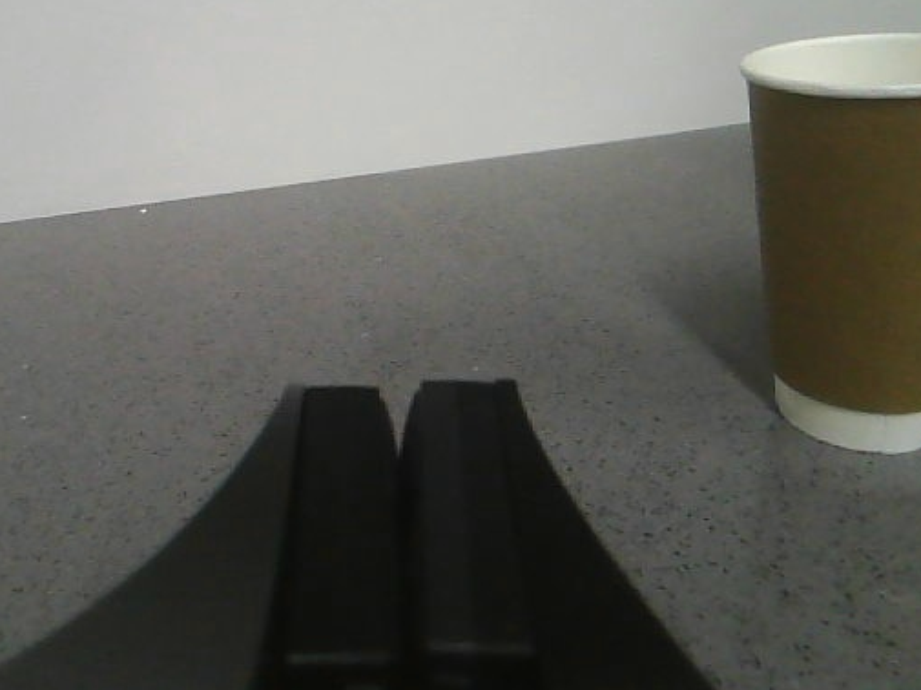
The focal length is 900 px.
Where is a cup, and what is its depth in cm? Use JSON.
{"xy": [876, 238], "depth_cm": 28.4}
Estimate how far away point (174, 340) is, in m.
0.457
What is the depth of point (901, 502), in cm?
29.1
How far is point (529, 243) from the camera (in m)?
0.532
